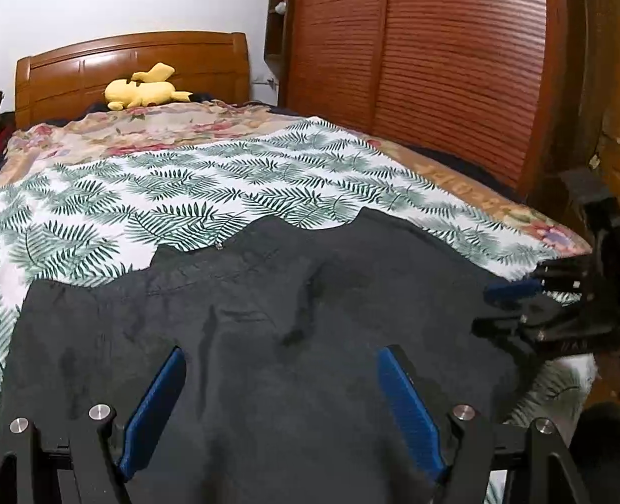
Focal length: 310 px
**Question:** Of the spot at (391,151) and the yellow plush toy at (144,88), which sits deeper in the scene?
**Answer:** It's the yellow plush toy at (144,88).

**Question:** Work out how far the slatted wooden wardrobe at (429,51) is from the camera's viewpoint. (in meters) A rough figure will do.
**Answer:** About 0.84 m from the camera.

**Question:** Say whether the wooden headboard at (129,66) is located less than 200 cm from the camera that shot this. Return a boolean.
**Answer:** true

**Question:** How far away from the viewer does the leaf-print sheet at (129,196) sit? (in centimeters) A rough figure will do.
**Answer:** Around 50 cm.

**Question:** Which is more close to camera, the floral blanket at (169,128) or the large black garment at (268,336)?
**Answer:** The nearer one is the large black garment.

